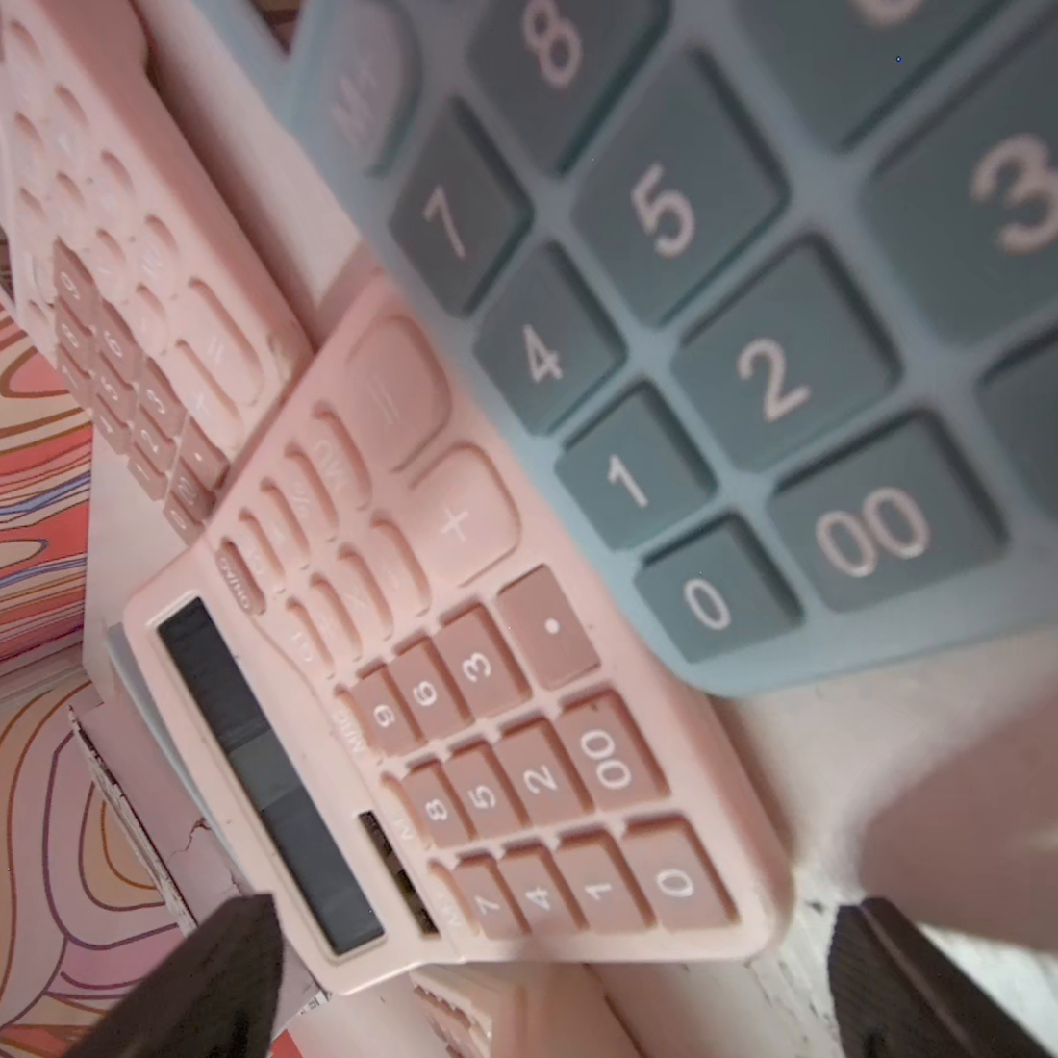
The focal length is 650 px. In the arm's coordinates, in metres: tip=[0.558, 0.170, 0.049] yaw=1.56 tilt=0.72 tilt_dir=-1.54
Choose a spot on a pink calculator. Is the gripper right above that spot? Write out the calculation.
Pink calculator: pixel (455, 712)
Going straight down, the gripper lands at: (647, 853)
Offset right in the image ≈ -0.043 m
Offset up in the image ≈ 0.009 m
Image right, in the arm's axes = (cos(yaw), sin(yaw)) = (cos(1.56), sin(1.56)) = (0.011, 1.000)
Image up, in the arm's axes = (-sin(yaw), cos(yaw)) = (-1.000, 0.011)
Move = offset right × image right + offset up × image up = -0.043 × (0.011, 1.000) + 0.009 × (-1.000, 0.011) = (-0.009, -0.043) m
Target = tip + move = (0.558, 0.170) + (-0.009, -0.043) = (0.549, 0.127) m
Distance to move = √((-0.009)² + (-0.043)²) = 0.044 m
Lined up (within 0.02 m)? 0.044 ≥ 0.02, so no
